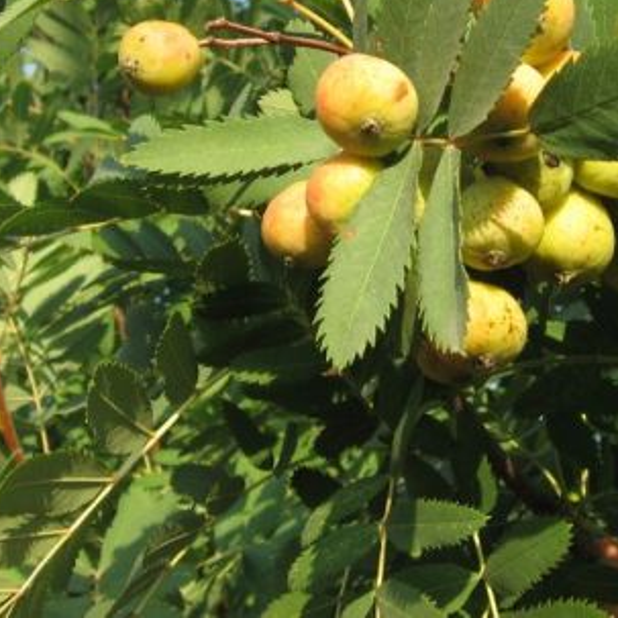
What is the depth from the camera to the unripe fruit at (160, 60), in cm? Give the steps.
Opposite edges: (117, 54), (204, 54)
True span across the line of sight ≈ 2.5 cm
Span in pixels = 204 − 117 = 87 px
Focal length ≈ 1320 px
Depth = focal length × true span / span in pixels = 1320 × 2.5 / 87 = 37.9 cm
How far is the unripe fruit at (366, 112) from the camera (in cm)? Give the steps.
Opposite edges: (367, 54), (367, 158)
True span across the line of sight ≈ 2.6 cm
Span in pixels = 158 − 54 = 104 px
Depth = focal length × true span / span in pixels = 1320 × 2.6 / 104 = 33.0 cm
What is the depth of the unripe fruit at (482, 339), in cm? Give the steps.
Opposite edges: (510, 293), (436, 381)
True span across the line of sight ≈ 3.0 cm
Span in pixels = √((510 − 436)² + (381 − 293)²) = 115 px
Depth = focal length × true span / span in pixels = 1320 × 3.0 / 115 = 34.4 cm
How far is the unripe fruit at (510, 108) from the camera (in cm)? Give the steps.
Opposite edges: (540, 72), (481, 160)
True span across the line of sight ≈ 2.7 cm
Span in pixels = √((540 − 481)² + (160 − 72)²) = 106 px
Depth = focal length × true span / span in pixels = 1320 × 2.7 / 106 = 33.6 cm
